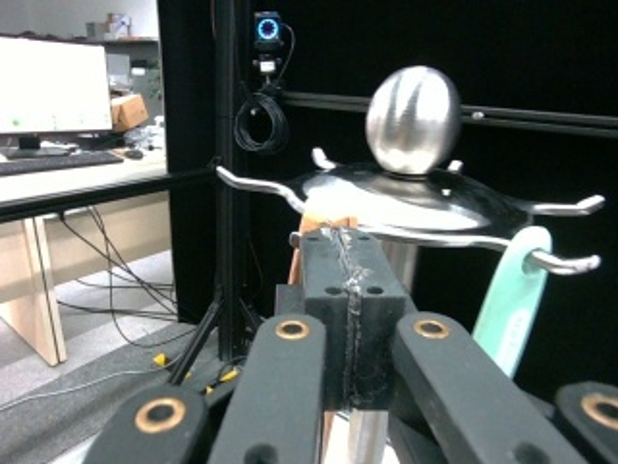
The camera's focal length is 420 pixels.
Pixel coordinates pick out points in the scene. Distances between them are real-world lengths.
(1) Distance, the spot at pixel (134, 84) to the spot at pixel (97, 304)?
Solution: Looks like 312.9 cm.
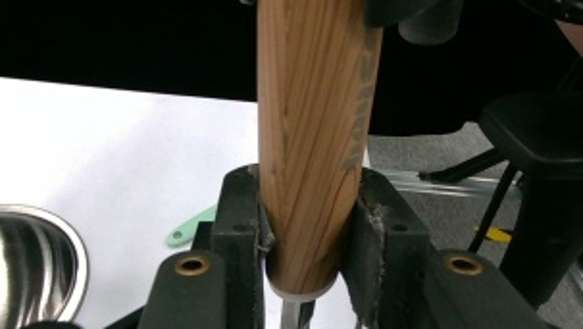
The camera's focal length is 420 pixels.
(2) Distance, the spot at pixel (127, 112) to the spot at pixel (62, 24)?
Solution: Looks like 82.8 cm.
